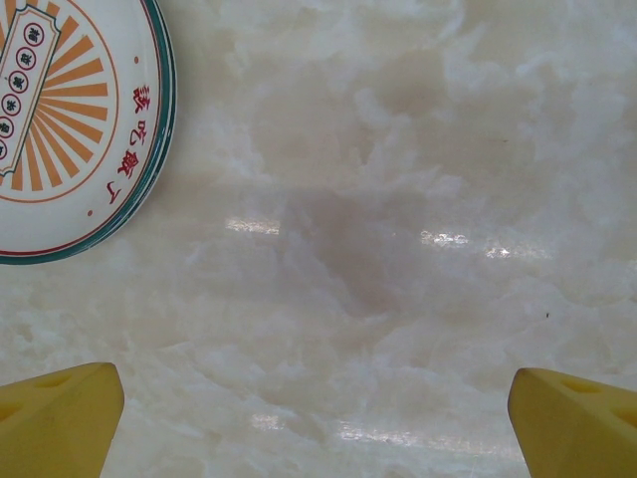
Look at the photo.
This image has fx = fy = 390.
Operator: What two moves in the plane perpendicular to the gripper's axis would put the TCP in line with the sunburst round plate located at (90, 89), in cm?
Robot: left 12.8 centimeters, up 5.3 centimeters
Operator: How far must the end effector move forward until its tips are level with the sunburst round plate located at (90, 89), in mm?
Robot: approx. 166 millimeters
